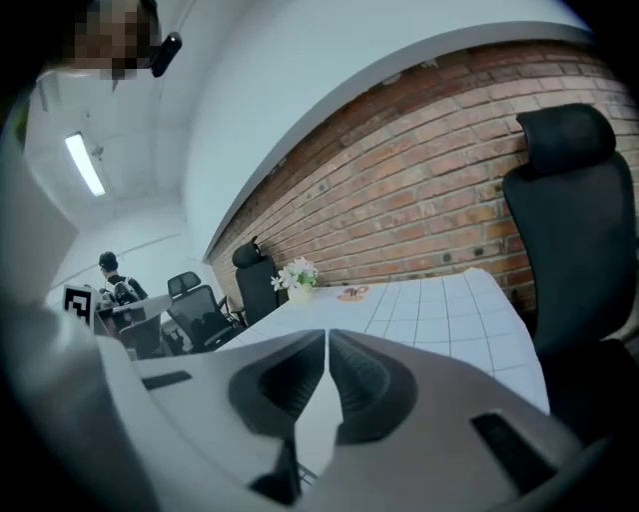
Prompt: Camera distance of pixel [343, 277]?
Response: Around 72.7 cm

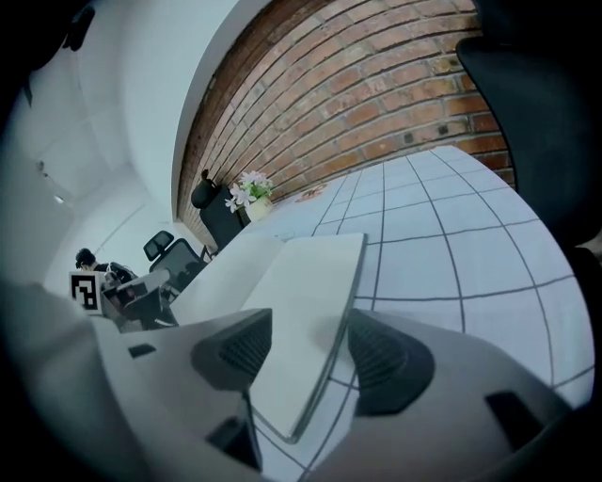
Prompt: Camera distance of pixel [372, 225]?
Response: Around 18.3 cm

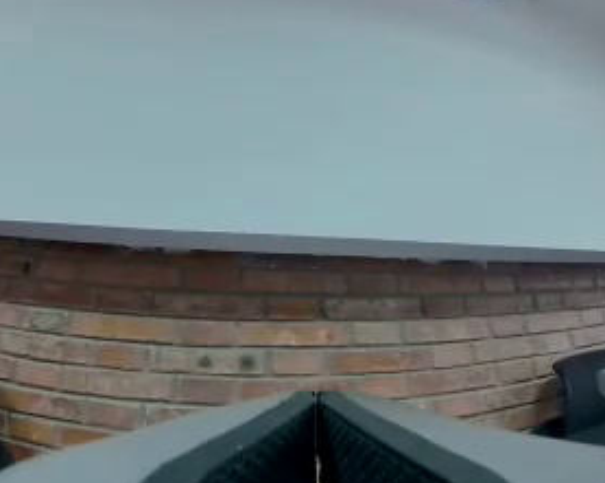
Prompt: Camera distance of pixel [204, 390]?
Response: Around 61.9 cm

